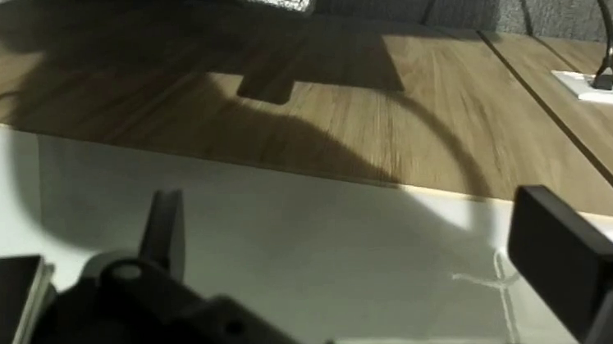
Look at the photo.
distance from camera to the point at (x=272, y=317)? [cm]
32.0 centimeters
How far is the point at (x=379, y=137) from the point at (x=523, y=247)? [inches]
17.2 inches
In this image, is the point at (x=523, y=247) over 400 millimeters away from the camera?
No
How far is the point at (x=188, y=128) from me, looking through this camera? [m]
0.559 meters
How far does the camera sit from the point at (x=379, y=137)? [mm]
597 millimeters
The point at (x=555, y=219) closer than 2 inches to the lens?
No
